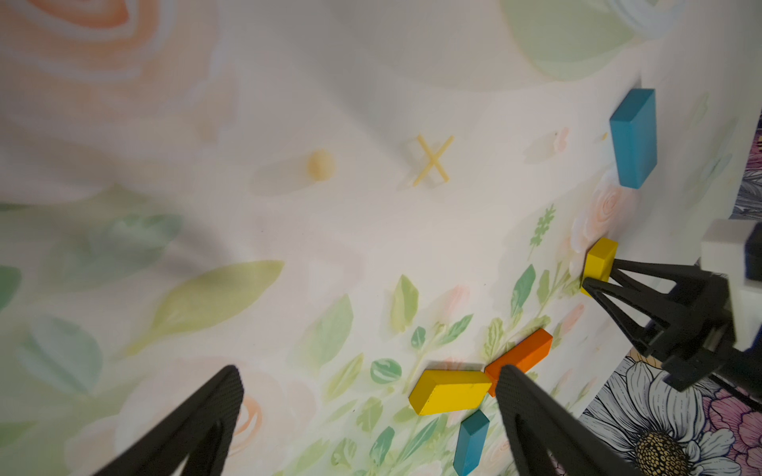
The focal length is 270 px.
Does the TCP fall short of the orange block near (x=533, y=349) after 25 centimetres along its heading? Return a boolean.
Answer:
False
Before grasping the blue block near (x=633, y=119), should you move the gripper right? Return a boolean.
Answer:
True
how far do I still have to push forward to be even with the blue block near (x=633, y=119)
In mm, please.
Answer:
~155 millimetres
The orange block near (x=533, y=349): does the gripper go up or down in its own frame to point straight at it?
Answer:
Down
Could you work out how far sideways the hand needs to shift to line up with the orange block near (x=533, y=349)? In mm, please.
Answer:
167 millimetres right
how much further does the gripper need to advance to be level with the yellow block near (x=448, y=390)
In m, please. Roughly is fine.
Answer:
~0.08 metres
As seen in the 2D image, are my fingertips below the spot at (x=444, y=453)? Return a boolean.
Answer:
False
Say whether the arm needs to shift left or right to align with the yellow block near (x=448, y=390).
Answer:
Right
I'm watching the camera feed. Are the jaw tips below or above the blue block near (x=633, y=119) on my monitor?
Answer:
Below
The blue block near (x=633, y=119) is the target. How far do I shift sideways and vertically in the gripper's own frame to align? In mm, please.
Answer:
199 millimetres right and 67 millimetres up
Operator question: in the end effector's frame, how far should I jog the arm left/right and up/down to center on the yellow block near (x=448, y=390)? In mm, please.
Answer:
62 millimetres right and 121 millimetres down
